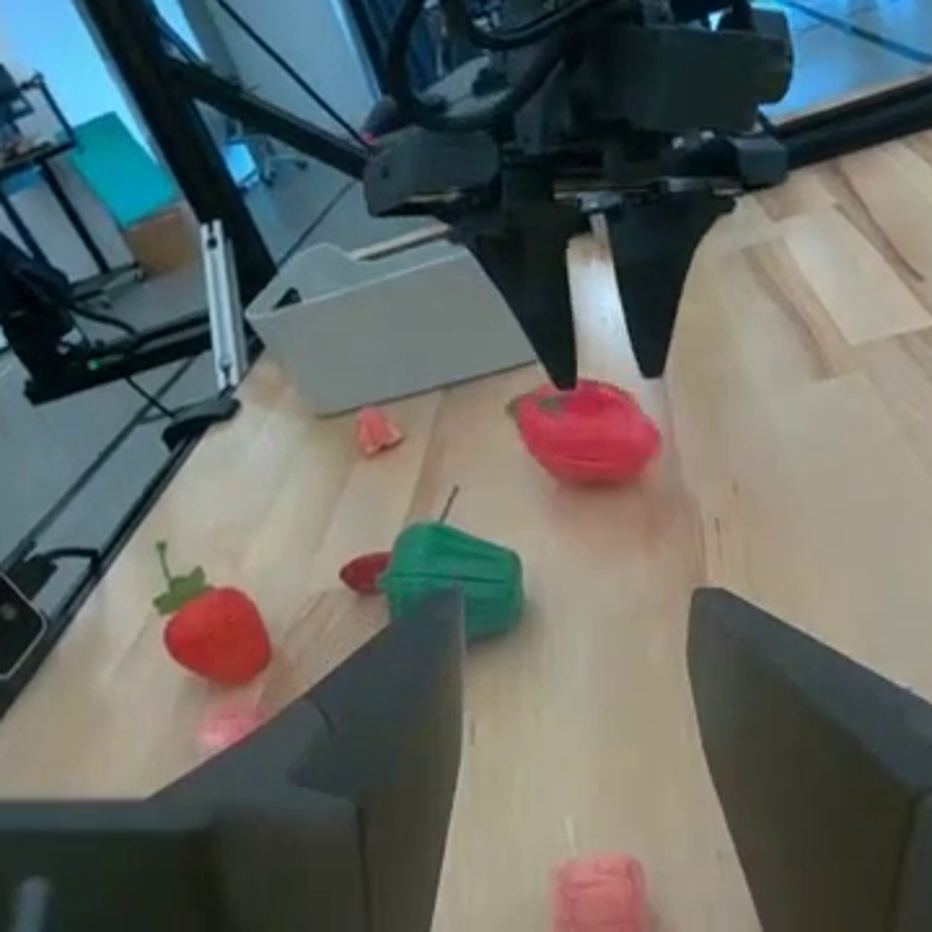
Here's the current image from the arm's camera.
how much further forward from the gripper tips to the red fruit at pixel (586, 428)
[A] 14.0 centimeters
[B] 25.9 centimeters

B

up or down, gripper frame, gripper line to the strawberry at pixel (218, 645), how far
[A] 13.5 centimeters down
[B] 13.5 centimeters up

A

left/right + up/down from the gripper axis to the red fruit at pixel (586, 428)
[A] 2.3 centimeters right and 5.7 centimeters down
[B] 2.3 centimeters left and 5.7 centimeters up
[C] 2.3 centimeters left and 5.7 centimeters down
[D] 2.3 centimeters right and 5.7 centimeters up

A

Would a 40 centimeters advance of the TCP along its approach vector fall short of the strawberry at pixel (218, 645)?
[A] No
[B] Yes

A

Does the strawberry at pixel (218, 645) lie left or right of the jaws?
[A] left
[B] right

A

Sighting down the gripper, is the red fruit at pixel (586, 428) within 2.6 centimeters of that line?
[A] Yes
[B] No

B

